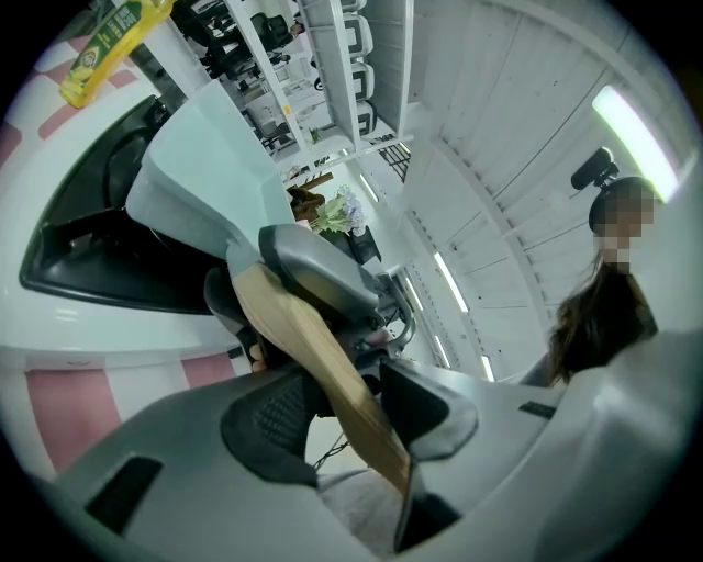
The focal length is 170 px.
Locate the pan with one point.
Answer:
(202, 153)

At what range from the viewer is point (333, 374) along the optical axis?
0.080m

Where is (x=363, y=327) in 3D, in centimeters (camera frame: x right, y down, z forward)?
(0.8, 3.2, 11.3)

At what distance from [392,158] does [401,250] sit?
287.7cm

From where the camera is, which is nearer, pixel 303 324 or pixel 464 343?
pixel 303 324

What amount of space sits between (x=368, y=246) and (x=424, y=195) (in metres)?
2.835

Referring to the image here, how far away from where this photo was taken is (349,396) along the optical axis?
3.05 inches

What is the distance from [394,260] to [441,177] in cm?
275.5

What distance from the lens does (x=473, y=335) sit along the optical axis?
10.815ft

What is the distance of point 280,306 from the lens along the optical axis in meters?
0.082

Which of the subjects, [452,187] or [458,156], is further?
[452,187]

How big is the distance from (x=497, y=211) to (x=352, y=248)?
1.959m

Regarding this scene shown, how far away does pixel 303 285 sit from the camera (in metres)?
0.091

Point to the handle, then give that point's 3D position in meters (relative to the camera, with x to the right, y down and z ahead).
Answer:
(328, 369), at (-0.012, 0.046, 0.080)

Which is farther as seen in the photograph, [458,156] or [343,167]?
[343,167]

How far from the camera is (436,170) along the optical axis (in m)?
2.304

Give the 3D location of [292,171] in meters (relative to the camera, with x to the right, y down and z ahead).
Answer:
(-0.630, -1.173, 1.528)

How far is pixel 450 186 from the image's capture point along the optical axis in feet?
7.264

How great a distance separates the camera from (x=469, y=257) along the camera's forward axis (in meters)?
2.620
